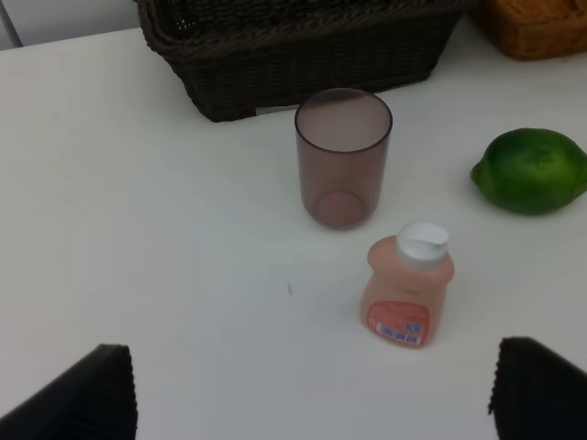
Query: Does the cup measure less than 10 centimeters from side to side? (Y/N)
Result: Y
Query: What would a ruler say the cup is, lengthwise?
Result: 11.4 centimeters
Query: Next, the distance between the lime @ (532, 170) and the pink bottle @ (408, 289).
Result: 16.3 centimeters
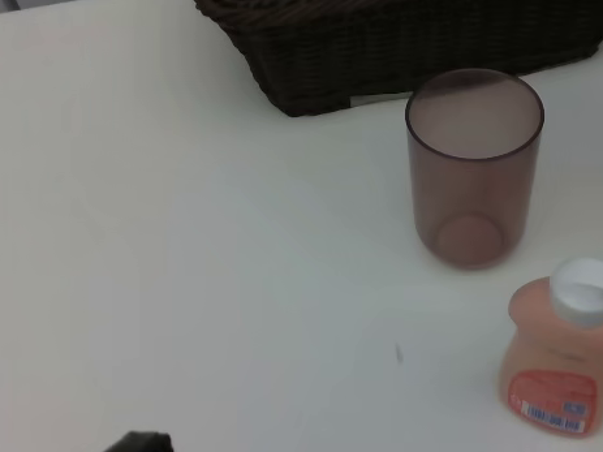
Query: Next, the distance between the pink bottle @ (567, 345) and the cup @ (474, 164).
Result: 9.9 centimeters
